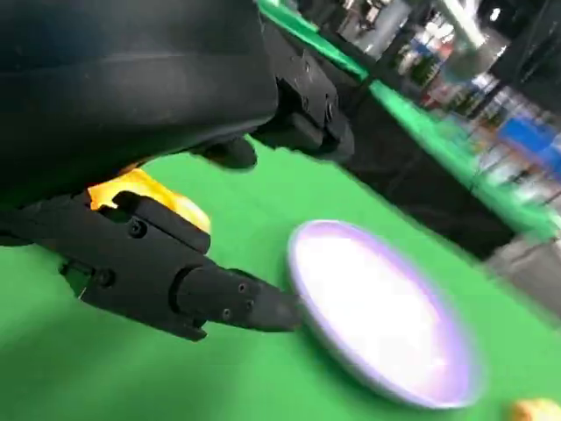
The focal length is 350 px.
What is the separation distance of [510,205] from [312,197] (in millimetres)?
708

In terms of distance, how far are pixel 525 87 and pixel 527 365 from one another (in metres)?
1.823

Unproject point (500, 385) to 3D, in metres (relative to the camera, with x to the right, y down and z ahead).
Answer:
(0.226, 0.183, 0.358)

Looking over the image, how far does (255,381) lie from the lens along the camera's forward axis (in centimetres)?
20.7

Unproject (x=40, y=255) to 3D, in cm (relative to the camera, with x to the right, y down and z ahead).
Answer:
(-13.7, 2.5, 19.1)

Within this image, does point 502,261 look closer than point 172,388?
No

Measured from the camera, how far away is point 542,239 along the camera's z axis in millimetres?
886

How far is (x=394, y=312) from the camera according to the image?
0.337 metres

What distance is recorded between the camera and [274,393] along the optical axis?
0.208m

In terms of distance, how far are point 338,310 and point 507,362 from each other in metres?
0.261

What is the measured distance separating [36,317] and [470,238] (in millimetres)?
1024

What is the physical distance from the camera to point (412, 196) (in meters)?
0.999

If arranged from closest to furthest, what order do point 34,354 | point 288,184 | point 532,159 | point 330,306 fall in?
point 34,354
point 330,306
point 288,184
point 532,159

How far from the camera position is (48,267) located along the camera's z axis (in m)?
0.189

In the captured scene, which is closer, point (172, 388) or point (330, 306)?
point (172, 388)

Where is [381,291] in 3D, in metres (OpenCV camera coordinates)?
(0.098, 0.082, 0.352)

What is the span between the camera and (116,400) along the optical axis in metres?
0.160

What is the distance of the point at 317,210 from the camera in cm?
41.9

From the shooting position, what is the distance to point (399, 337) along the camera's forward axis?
313mm

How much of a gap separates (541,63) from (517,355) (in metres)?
1.843

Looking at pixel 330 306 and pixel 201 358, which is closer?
pixel 201 358

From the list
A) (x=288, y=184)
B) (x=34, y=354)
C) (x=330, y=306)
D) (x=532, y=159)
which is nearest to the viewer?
(x=34, y=354)

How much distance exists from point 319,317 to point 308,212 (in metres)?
0.179
